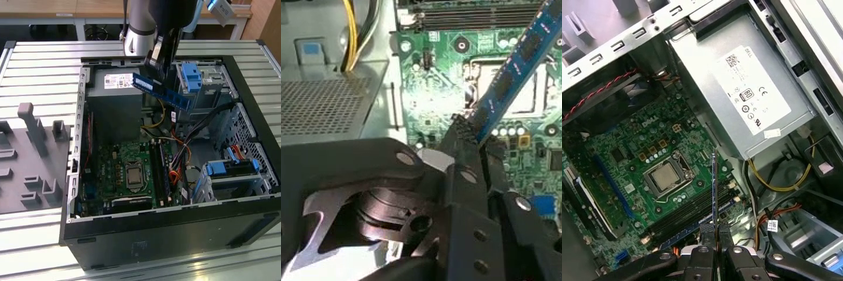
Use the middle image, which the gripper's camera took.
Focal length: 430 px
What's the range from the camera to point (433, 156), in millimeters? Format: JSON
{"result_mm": 136}
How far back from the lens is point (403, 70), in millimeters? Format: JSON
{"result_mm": 346}
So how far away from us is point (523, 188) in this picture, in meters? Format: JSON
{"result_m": 0.388}
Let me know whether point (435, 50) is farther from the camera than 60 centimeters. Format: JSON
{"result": false}
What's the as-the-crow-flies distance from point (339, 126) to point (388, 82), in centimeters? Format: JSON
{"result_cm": 12.2}
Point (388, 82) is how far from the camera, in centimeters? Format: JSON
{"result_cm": 35.7}
